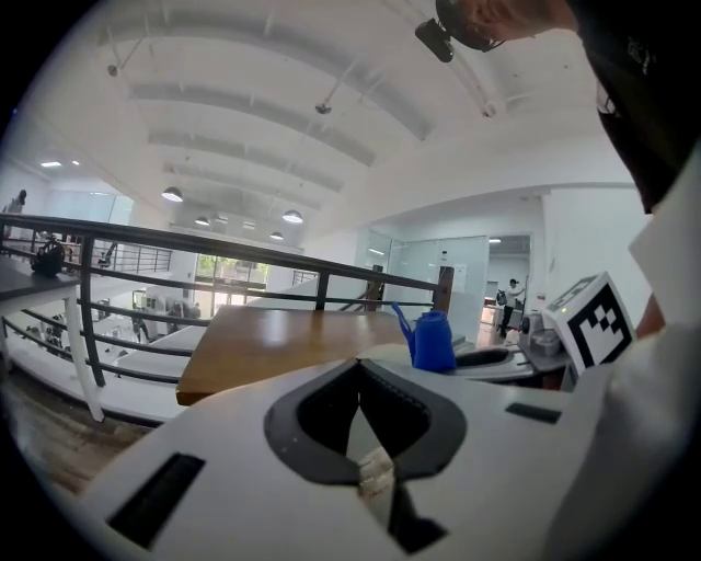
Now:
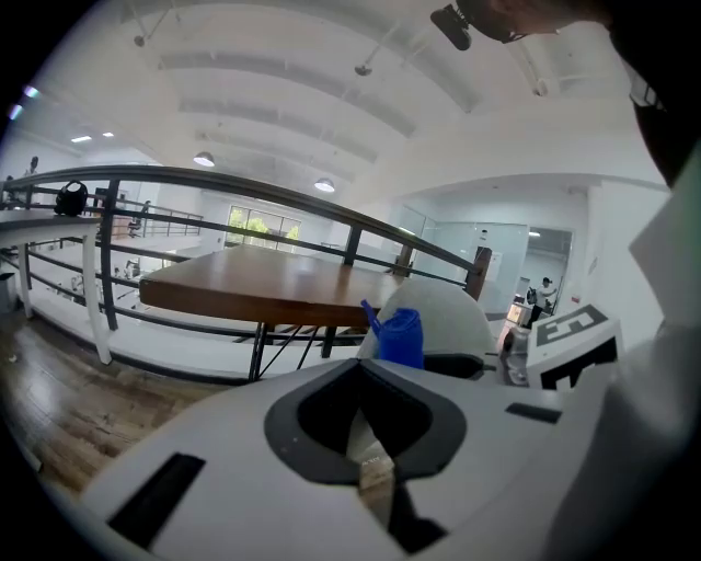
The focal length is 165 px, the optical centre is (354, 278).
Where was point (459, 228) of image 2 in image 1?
[424, 245]
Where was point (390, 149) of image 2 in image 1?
[353, 178]
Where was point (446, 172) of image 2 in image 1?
[405, 199]
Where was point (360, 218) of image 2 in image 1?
[329, 265]
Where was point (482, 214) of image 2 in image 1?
[444, 230]
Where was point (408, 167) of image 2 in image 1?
[370, 195]
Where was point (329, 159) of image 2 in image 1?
[295, 190]
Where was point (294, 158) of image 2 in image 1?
[261, 190]
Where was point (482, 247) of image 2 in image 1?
[444, 266]
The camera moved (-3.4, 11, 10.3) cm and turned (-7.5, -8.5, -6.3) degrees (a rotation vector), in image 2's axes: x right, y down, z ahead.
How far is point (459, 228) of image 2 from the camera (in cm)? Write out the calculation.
Match in image 1: (424, 245)
Lens distortion: too large to triangulate
Depth ≈ 388.4 cm
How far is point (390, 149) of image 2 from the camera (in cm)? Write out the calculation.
Match in image 1: (353, 178)
Lens distortion: too large to triangulate
Depth ≈ 363.0 cm
